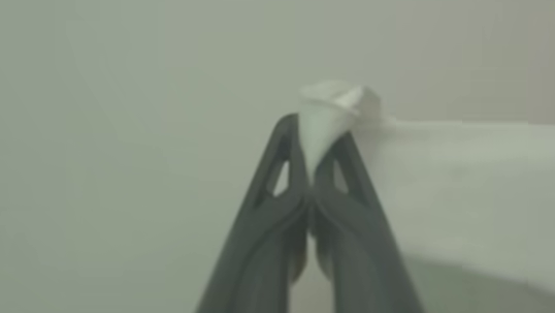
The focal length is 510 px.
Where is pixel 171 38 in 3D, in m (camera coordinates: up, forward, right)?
(0.093, 0.395, -0.082)

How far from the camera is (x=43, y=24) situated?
1.287ft

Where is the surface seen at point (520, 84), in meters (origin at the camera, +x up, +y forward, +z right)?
(0.043, 0.286, 0.145)

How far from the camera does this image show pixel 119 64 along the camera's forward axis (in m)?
0.40

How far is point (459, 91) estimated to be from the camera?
288 millimetres

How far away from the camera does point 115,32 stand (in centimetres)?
39.5

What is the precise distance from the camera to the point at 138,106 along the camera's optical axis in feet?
1.32

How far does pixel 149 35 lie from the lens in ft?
1.29

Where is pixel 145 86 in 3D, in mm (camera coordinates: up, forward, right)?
(56, 400, -102)

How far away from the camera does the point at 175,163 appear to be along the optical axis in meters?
0.40

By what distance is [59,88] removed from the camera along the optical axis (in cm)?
40.1

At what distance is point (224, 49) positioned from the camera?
0.40 meters
